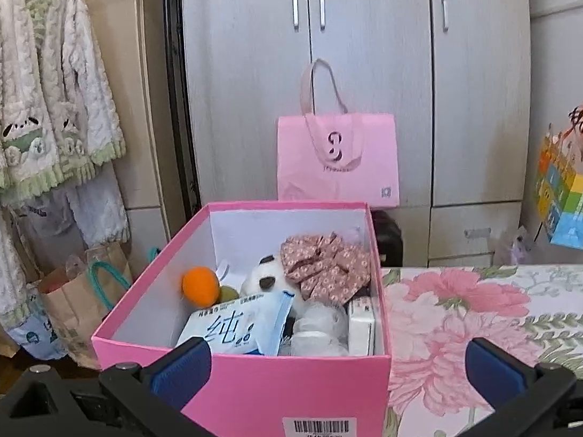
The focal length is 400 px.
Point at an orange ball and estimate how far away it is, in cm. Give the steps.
Pixel: (200, 285)
Endpoints: (183, 296), (218, 278)
Apparent span = √((218 − 183)² + (296 − 278)²) = 39 px
Actual span ≈ 4.1 cm
Depth = focal length × actual span / apparent span = 400 × 4.1 / 39 = 42.1 cm
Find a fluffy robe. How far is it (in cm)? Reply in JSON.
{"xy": [31, 95], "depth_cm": 70.2}
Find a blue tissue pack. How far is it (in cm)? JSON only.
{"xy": [236, 327], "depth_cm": 34.9}
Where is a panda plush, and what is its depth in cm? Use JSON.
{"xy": [264, 283], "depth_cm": 39.7}
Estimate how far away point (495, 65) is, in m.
1.057
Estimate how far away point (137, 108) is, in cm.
109.3
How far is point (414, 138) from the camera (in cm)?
113.1
